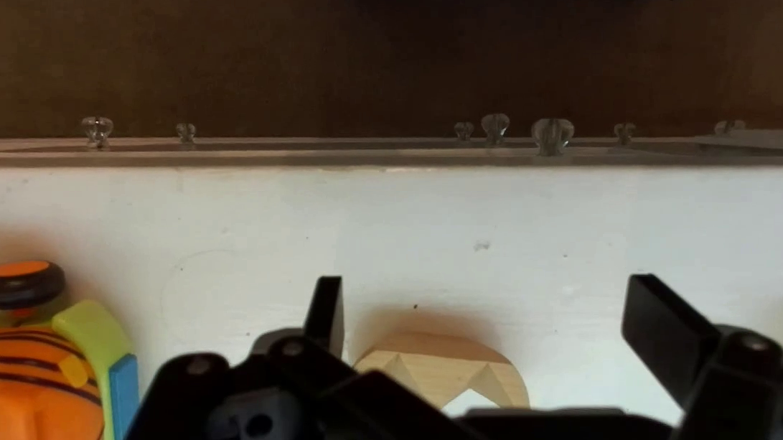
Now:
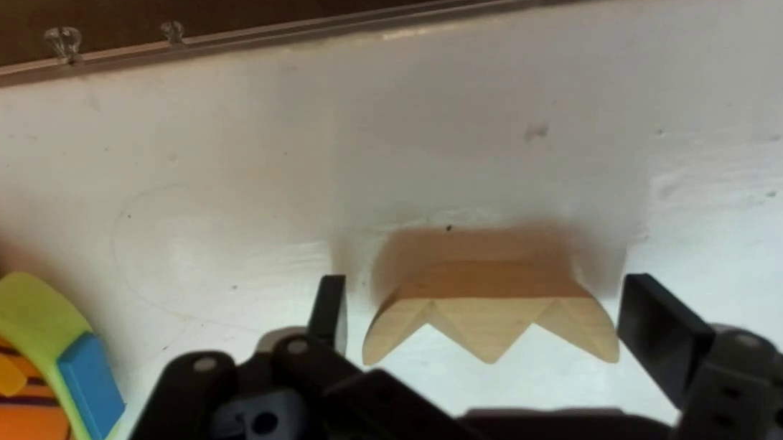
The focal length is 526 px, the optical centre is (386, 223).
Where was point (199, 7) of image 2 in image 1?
[212, 114]
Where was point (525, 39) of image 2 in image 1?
[478, 184]
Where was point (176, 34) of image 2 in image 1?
[189, 134]
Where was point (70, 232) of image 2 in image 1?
[133, 275]
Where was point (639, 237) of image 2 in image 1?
[547, 330]
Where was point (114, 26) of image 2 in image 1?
[130, 119]
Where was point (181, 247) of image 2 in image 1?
[215, 297]
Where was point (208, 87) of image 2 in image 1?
[262, 186]
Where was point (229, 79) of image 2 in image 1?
[277, 183]
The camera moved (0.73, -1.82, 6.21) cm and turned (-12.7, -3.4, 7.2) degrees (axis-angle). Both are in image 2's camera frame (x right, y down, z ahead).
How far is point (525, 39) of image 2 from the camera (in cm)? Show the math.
Match in image 1: (478, 184)
Lens distortion: small
Corrected for the turn = (478, 184) rotated by (12.7, 3.4, -7.2) degrees = (502, 48)
Disparity in x = 502 - 525 = -23 px
Pixels from centre = 502 - 386 = 116 px
Depth = (focal length * move right - pixels from centre * move ahead) / disparity = (526 * 0.73 - 116 * 6.21) / (-23) = (383.98 - 720.36) / (-23) = -336.38 / (-23) = 14.6 cm
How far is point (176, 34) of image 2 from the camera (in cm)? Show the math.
Match in image 1: (189, 134)
Lens distortion: small
Corrected for the turn = (189, 134) rotated by (12.7, 3.4, -7.2) degrees = (196, 36)
Disparity in x = 196 - 176 = 20 px
Pixels from centre = 196 - 386 = -190 px
Depth = (focal length * move right - pixels from centre * move ahead) / disparity = (526 * 0.73 - (-190) * 6.21) / 20 = (383.98 - (-1179.9)) / 20 = 1563.88 / 20 = 78.2 cm
